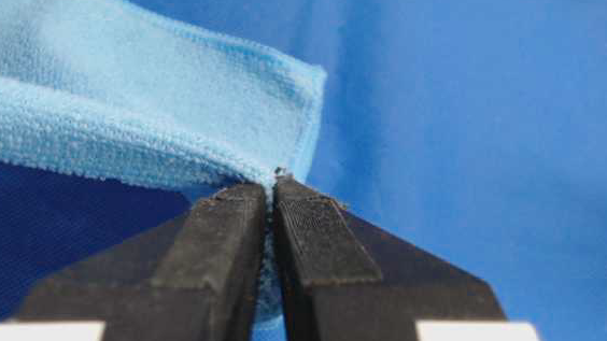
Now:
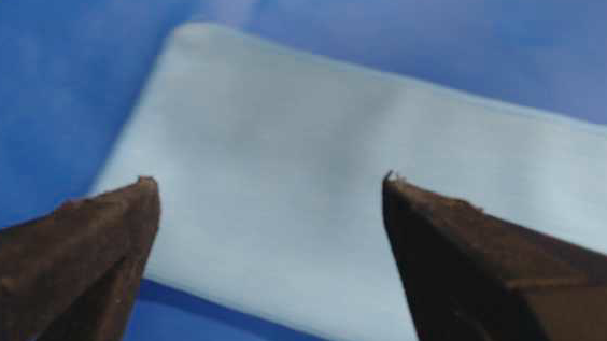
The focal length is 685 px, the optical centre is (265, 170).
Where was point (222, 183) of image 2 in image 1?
out of view
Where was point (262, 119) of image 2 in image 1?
out of view
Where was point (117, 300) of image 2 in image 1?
on the gripper
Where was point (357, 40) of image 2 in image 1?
out of view
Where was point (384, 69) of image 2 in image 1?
out of view
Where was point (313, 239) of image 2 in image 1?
out of view
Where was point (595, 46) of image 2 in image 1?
out of view
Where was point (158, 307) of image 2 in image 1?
out of view
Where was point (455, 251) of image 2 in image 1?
on the gripper
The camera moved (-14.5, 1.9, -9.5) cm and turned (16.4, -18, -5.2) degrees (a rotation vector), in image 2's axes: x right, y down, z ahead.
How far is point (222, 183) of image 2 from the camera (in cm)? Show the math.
In image 1: out of view, so can't triangulate
Depth ≈ 32.1 cm
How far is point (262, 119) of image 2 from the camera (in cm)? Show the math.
In image 1: out of view, so can't triangulate
Depth ≈ 34.1 cm
